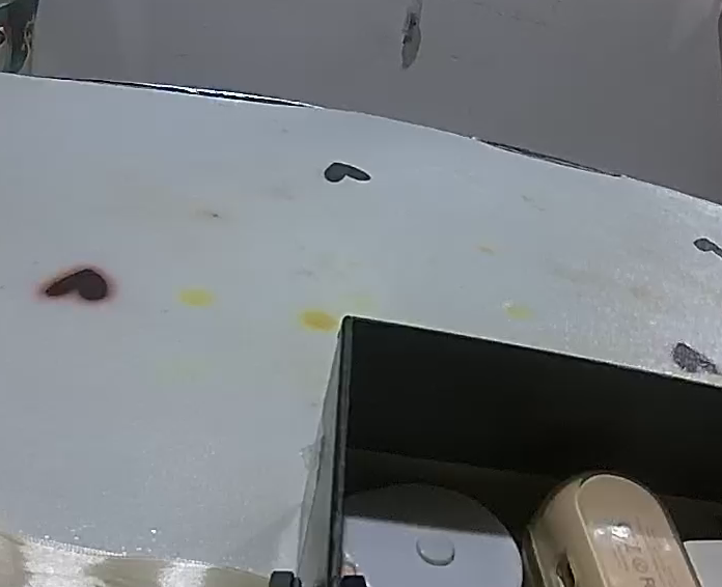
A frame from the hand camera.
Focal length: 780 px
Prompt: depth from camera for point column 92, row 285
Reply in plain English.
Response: Point column 92, row 285 is at a depth of 31.2 cm.

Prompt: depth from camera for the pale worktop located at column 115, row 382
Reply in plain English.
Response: The pale worktop located at column 115, row 382 is at a depth of 26.4 cm.

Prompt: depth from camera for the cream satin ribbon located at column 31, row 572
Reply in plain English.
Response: The cream satin ribbon located at column 31, row 572 is at a depth of 18.3 cm.

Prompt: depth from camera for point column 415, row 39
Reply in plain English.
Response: Point column 415, row 39 is at a depth of 108.3 cm.

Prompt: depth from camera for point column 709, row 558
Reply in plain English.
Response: Point column 709, row 558 is at a depth of 20.3 cm.

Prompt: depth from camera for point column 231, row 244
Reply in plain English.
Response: Point column 231, row 244 is at a depth of 36.3 cm.

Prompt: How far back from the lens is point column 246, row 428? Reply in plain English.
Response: The camera's distance to point column 246, row 428 comes out to 25.6 cm.

